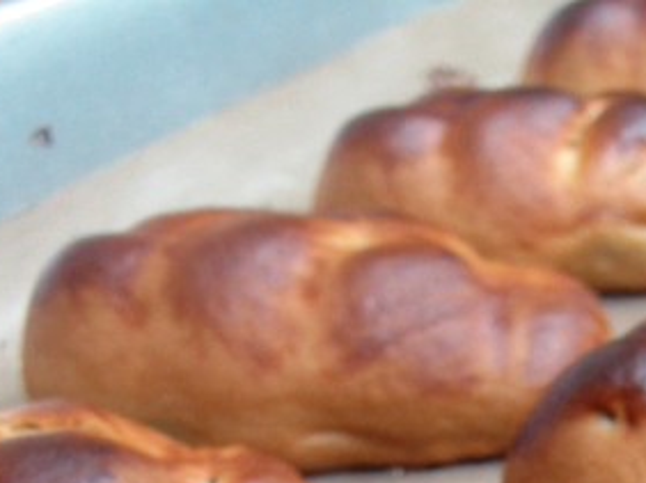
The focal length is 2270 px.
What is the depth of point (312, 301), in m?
0.44
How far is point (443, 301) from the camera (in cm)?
43.8
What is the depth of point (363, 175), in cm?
50.4
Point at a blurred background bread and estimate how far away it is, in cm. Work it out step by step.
Pixel: (308, 335)
Edge pixels: (28, 317), (596, 344)
Size in pixels = √((596 − 28)² + (344 − 317)²) = 569 px
True size ≈ 11.0 cm
Depth = focal length × true size / size in pixels = 2270 × 11.0 / 569 = 43.9 cm
